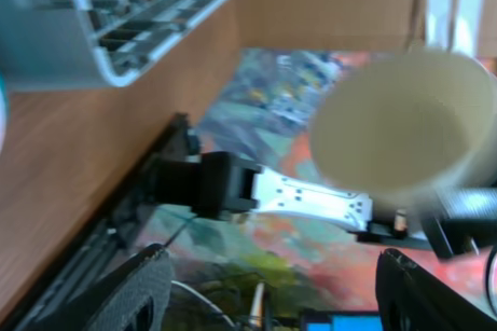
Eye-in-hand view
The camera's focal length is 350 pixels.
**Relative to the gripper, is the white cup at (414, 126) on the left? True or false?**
false

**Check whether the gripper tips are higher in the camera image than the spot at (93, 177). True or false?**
false

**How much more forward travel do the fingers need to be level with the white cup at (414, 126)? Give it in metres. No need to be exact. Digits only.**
0.09

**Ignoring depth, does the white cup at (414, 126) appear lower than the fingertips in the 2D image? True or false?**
false

